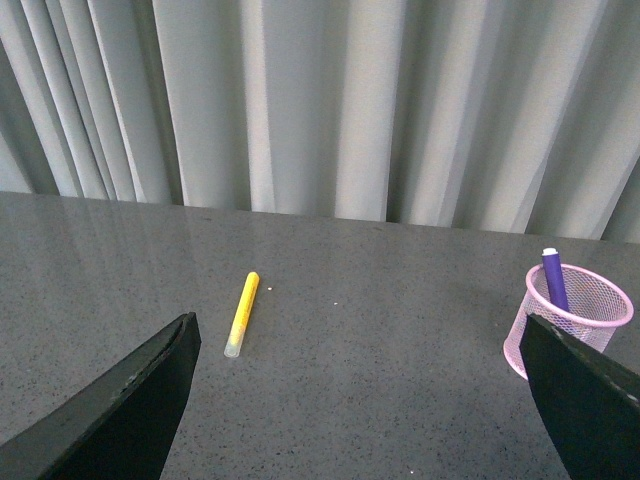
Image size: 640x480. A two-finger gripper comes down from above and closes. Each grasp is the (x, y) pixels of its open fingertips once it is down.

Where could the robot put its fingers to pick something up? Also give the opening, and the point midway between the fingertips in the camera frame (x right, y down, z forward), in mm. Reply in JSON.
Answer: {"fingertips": [[229, 311], [260, 313]], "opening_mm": 36, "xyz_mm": [-88, 78, 467]}

